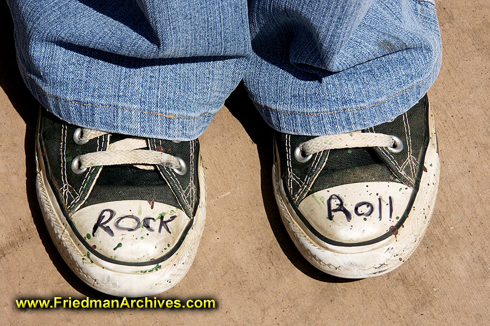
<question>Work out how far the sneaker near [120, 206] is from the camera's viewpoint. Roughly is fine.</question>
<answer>~39 cm</answer>
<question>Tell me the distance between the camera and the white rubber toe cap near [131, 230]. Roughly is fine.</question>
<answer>~39 cm</answer>
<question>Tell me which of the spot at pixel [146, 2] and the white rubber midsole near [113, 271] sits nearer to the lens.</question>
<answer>the spot at pixel [146, 2]</answer>
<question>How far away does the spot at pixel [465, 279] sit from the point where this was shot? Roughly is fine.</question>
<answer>~44 cm</answer>
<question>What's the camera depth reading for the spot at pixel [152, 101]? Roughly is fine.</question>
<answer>~39 cm</answer>
